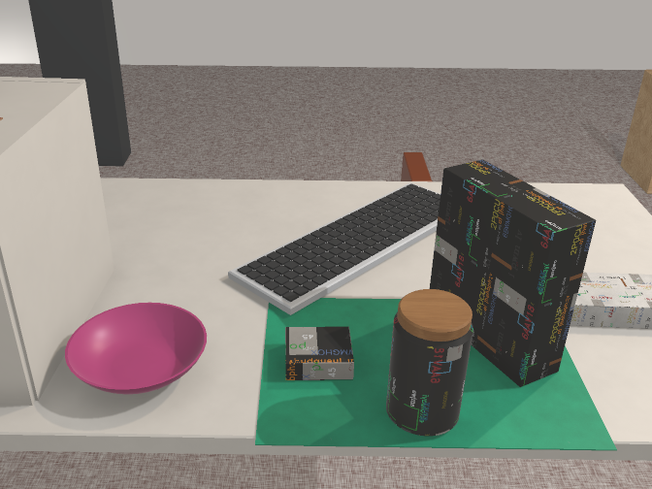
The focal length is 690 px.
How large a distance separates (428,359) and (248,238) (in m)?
0.50

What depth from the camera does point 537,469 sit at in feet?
6.26

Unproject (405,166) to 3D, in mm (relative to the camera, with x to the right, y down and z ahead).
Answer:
(333, -330, 2943)

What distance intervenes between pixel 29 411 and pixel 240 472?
1182mm

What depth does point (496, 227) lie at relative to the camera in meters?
0.79

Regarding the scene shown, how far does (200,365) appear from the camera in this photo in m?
0.84

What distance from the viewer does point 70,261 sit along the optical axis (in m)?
0.86

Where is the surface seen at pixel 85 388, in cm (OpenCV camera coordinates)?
(-28.1, 16.9, 80.2)

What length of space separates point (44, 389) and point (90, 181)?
27.9 centimetres

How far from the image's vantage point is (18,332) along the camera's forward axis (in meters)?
0.73

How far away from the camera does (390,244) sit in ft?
3.53

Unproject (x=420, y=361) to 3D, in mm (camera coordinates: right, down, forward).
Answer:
(94, 117, 697)

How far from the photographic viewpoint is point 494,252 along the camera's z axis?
0.81 m

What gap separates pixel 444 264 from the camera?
89.9 centimetres

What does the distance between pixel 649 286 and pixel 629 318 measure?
0.07m

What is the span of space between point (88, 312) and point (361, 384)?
38.5 centimetres

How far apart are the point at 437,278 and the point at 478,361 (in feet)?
0.40

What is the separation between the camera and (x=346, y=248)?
1.06 m
